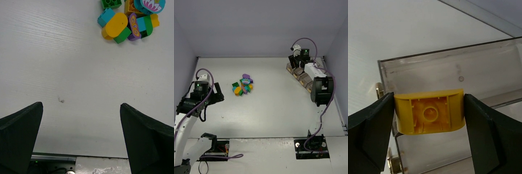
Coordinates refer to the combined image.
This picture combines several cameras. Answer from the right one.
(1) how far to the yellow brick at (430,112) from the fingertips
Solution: Estimated at 0.024 m.
